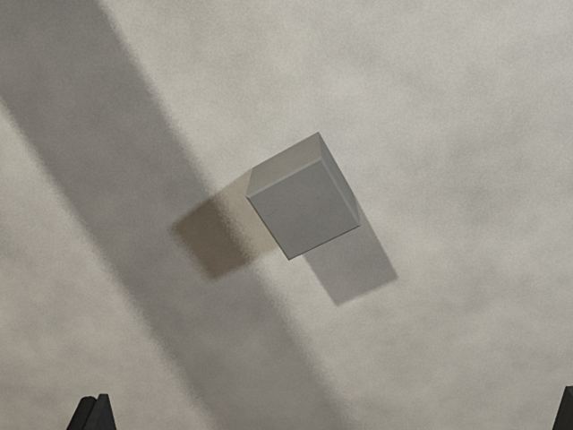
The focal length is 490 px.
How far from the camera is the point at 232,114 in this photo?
0.713ft

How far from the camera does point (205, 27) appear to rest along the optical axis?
202 millimetres

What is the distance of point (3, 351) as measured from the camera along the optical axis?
0.926 feet

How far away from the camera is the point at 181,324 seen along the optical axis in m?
0.270

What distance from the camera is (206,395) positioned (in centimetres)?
29.3

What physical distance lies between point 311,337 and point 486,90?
154 mm

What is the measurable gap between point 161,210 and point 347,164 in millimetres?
93

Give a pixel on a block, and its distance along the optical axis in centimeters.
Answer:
(303,197), 19.6 centimeters

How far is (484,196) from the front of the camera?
23.2 centimetres

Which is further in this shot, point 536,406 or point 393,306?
point 536,406

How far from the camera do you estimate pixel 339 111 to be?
216 mm

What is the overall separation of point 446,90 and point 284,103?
0.070m

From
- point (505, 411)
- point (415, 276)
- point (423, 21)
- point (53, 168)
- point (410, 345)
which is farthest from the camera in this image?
point (505, 411)

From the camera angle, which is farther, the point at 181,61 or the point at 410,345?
the point at 410,345

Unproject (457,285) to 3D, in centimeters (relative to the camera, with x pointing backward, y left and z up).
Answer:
(-25.4, -8.9, -3.7)

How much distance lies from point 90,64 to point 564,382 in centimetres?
30.0

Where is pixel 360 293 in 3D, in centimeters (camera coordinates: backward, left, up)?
(-25.8, -3.9, -4.1)

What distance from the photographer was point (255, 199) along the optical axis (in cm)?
19.7
